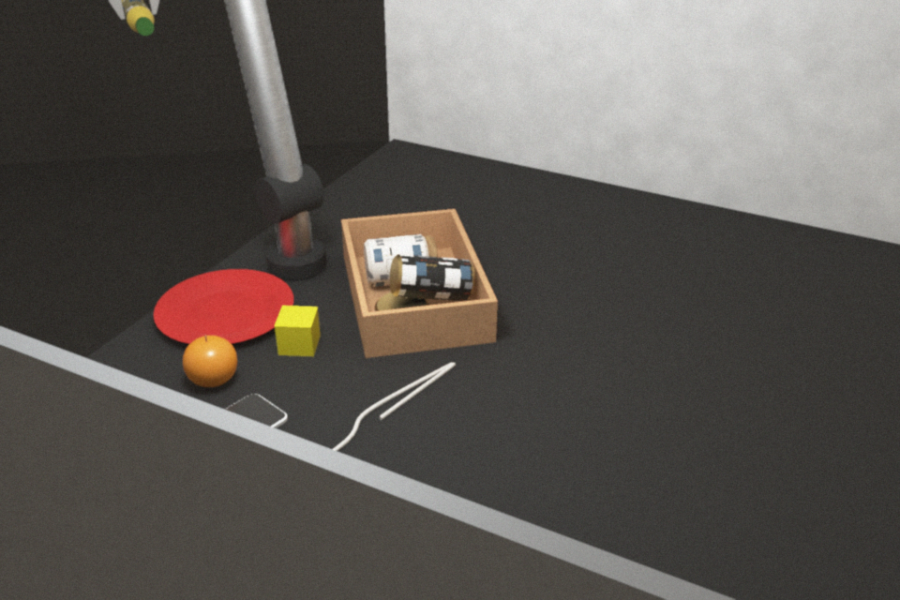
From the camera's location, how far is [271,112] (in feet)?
4.47

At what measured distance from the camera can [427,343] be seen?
131.3cm

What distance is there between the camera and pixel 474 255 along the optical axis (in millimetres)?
1408

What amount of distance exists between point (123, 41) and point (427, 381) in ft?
9.51

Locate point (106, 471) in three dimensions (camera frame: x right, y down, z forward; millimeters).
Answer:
(-320, 159, 816)

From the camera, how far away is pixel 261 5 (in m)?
1.31

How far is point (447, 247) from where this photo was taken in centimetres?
157.0

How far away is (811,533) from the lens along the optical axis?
1024 millimetres

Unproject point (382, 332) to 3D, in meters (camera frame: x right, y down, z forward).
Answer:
(-0.100, 0.047, 1.284)

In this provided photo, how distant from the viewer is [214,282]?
4.775 ft

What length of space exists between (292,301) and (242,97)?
2.62m

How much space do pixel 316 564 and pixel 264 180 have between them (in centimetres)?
80.8

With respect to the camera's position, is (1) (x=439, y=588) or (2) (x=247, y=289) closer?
(1) (x=439, y=588)

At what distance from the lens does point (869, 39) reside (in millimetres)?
1453

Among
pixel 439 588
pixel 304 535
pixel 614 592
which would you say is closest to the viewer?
pixel 614 592

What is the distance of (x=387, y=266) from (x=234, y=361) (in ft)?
1.01

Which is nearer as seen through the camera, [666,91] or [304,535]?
[304,535]
